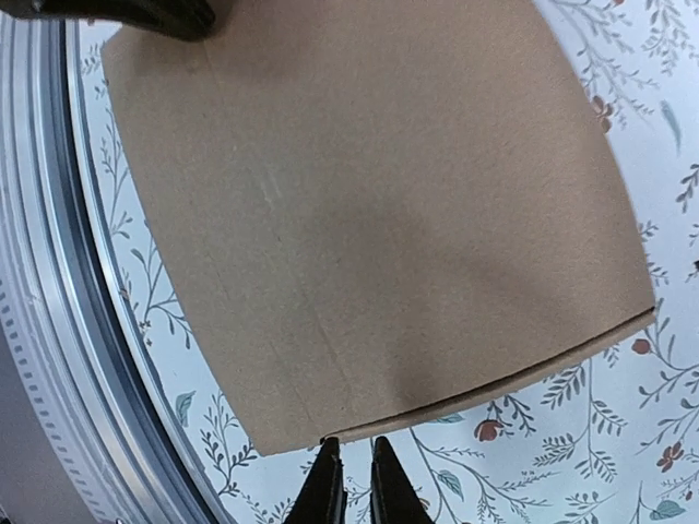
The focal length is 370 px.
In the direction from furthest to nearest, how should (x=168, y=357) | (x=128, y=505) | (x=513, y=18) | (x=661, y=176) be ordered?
(x=128, y=505)
(x=168, y=357)
(x=661, y=176)
(x=513, y=18)

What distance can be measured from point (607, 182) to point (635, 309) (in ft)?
0.143

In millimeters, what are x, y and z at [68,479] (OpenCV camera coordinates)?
(-250, 194, 222)

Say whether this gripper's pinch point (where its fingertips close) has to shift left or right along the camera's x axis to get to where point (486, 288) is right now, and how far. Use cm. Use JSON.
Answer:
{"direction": "right", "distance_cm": 3.9}

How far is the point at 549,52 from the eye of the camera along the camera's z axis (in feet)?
0.305

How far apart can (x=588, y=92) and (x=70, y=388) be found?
34.1 centimetres

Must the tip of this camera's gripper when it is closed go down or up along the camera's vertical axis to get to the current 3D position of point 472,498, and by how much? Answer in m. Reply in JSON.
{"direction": "down", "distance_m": 0.066}

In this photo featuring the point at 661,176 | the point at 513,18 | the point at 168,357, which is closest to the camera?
the point at 513,18

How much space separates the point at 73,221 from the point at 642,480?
0.370 m

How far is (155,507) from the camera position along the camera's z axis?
20.0cm

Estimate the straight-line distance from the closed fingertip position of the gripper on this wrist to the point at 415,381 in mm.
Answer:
32

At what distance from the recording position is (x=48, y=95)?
18.0 cm

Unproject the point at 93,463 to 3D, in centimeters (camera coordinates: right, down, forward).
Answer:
(-19.5, 15.4, 20.6)

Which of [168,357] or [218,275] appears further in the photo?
[168,357]

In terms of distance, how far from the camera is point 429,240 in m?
0.109

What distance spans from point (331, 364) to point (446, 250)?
0.171 ft

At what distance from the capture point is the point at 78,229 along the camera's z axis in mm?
193

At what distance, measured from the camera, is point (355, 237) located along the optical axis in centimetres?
11.4

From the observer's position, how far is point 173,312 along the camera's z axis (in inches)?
6.67

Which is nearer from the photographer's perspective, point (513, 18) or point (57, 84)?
point (513, 18)

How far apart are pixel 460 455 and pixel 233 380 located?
10.7 centimetres

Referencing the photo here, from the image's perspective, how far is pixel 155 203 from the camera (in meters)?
0.126

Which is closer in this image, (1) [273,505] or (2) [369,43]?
(2) [369,43]

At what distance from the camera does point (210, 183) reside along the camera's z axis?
0.120 m

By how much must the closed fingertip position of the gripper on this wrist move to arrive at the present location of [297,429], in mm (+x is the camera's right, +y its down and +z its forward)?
(-21, 10, 33)

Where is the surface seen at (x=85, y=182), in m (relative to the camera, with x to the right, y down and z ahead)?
(-0.170, -0.049, 0.193)

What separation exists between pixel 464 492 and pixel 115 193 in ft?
0.771
